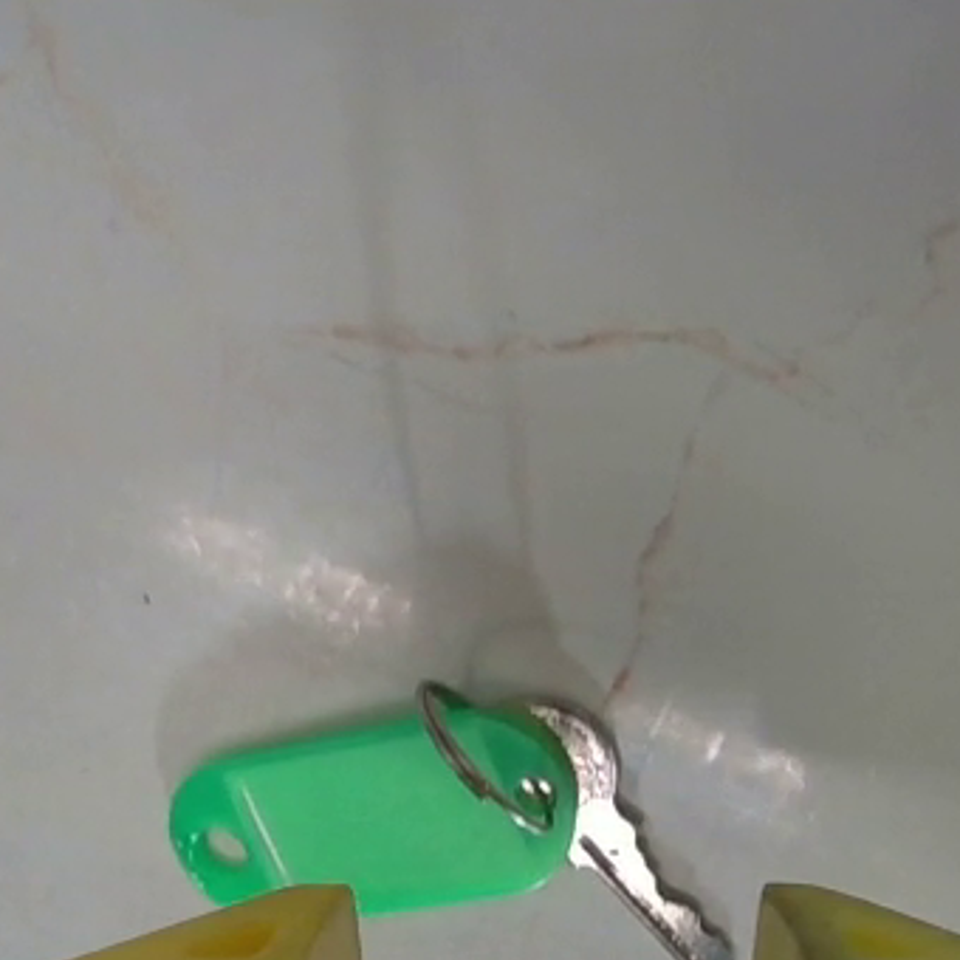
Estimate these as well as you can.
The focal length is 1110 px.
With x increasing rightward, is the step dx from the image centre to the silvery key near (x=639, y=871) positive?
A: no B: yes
B

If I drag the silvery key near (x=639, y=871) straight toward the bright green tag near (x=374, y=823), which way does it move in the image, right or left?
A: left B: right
A

